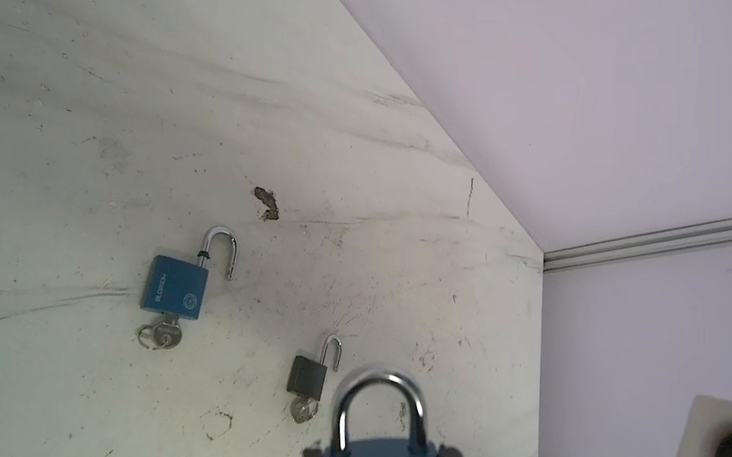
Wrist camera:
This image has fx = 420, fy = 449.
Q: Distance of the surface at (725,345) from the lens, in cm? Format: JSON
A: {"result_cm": 62.1}
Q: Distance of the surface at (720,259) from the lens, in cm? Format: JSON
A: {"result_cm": 67.8}
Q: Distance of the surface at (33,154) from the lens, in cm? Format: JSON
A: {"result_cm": 26.7}
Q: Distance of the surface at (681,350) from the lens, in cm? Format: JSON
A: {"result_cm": 65.6}
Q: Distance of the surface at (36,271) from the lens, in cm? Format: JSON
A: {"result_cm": 25.7}
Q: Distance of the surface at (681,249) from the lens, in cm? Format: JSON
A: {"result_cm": 72.3}
